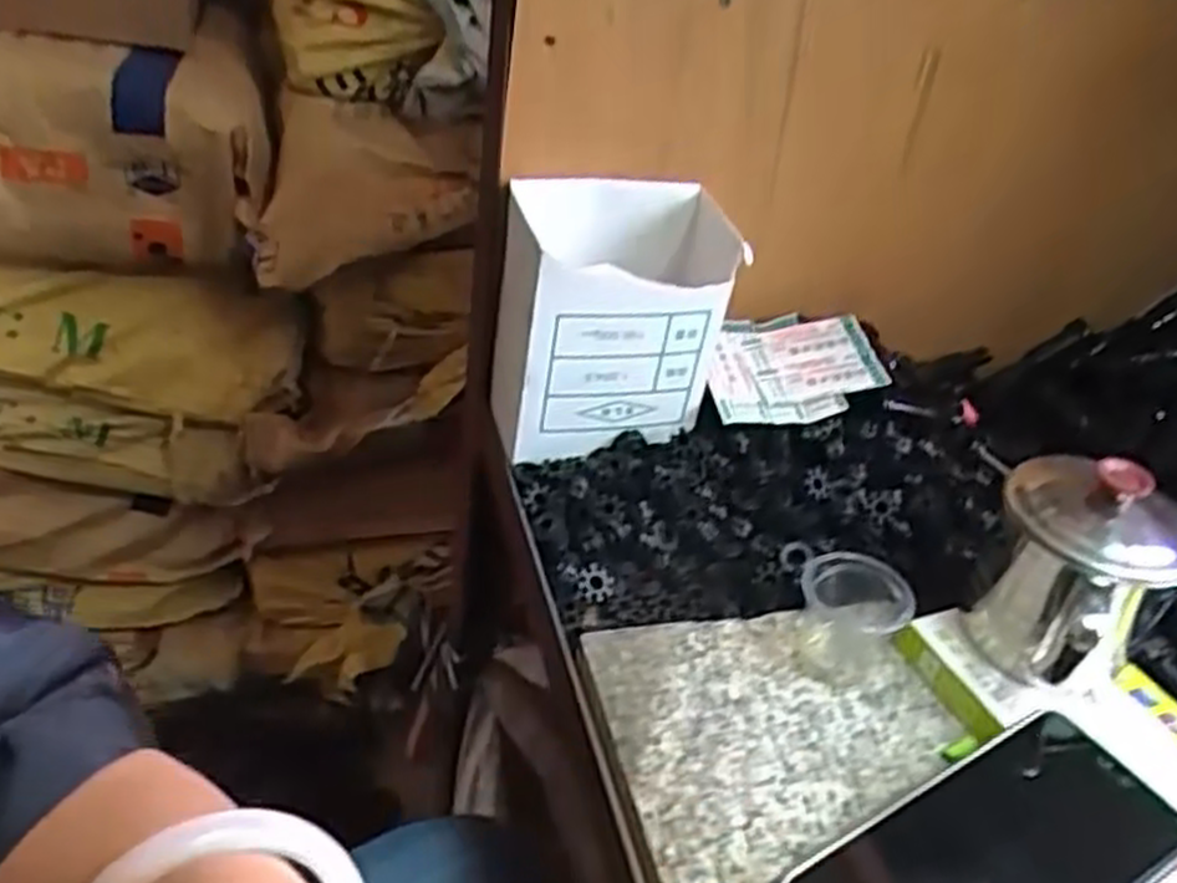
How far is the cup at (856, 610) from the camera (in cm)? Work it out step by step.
Edges: (849, 552), (849, 686)
True size ≈ 6.4 cm
Size in the image = 686 - 552 = 134 px
Focal length ≈ 970 px
Distance = focal length · true size / size in the image = 970 · 6.4 / 134 = 46.3 cm
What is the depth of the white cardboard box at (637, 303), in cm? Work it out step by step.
Edges: (585, 177), (585, 455)
True size ≈ 16.3 cm
Size in the image = 455 - 177 = 278 px
Distance = focal length · true size / size in the image = 970 · 16.3 / 278 = 56.9 cm
